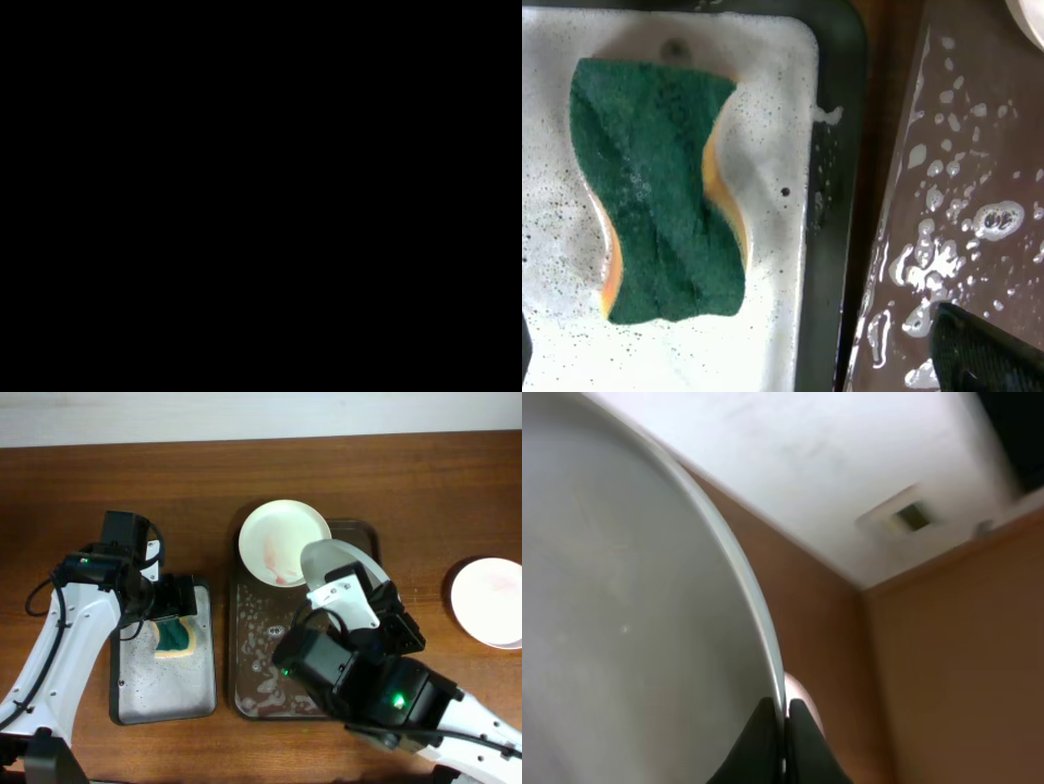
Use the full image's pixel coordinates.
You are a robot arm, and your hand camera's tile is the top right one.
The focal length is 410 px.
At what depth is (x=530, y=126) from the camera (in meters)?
0.17

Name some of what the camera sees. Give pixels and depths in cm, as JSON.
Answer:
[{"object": "green-and-yellow sponge", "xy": [664, 190], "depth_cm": 16.9}]

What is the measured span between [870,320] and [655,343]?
12.8 cm

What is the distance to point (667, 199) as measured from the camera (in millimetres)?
170

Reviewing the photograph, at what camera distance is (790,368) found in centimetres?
24.9

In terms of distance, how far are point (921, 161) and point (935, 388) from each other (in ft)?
0.52

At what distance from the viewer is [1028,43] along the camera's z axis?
237mm

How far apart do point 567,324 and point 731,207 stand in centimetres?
10.5

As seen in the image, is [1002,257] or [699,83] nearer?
[699,83]

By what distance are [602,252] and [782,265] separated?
0.10 m

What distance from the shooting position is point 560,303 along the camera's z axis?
0.641 feet

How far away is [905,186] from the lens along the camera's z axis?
23.8 centimetres

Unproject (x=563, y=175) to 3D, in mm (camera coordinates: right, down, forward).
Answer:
(-103, -10, 180)

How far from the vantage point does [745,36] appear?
0.19 meters

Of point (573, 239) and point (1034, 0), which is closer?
point (573, 239)

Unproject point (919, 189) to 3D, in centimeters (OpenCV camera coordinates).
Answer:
(7.6, -0.4, 24.1)

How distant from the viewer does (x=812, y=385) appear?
0.843 feet
